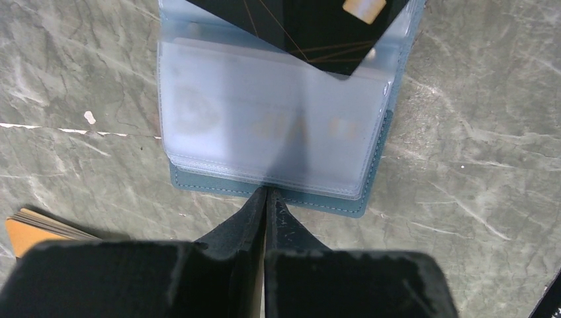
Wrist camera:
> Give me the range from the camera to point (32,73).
~15 cm
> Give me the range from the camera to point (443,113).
~12 cm
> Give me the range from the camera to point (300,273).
~3 cm
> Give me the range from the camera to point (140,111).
~15 cm
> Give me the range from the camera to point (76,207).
~18 cm
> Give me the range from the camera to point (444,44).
~11 cm
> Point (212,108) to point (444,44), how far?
~10 cm
